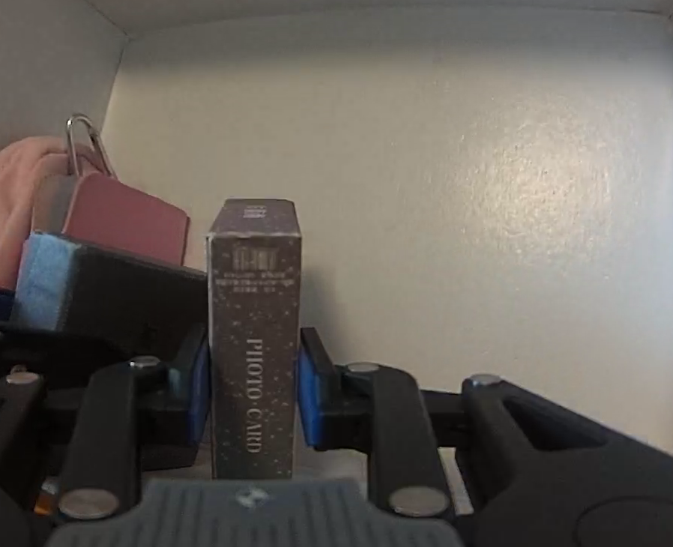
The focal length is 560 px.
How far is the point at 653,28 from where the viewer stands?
0.669ft

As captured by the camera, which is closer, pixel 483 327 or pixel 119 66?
pixel 483 327

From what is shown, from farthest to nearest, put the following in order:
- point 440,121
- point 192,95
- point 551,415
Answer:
1. point 192,95
2. point 440,121
3. point 551,415

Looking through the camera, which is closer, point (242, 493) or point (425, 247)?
point (242, 493)

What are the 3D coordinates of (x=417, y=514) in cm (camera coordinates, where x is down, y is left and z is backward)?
(2.7, -1.0, -5.8)

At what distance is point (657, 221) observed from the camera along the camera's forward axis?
0.649 feet

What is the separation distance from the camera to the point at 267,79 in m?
0.253

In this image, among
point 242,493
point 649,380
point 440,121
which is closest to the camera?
point 242,493

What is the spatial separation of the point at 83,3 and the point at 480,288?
9.29 inches

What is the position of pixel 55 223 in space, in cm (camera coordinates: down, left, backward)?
(-1.7, 10.2, -18.6)

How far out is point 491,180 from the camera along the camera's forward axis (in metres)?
0.219

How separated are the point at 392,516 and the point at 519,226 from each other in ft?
0.575

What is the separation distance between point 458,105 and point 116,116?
0.177m

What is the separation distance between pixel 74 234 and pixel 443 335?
0.143m

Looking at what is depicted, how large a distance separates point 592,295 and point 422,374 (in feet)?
0.239

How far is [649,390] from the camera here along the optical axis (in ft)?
0.623

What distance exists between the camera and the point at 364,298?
224 mm

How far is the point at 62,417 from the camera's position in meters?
0.084

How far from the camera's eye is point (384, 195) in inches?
9.04

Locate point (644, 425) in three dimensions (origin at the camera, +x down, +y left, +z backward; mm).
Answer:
(61, -120, -188)

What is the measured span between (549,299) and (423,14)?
138 millimetres

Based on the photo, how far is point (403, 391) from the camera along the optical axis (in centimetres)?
9.4

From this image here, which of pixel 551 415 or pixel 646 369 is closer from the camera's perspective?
pixel 551 415
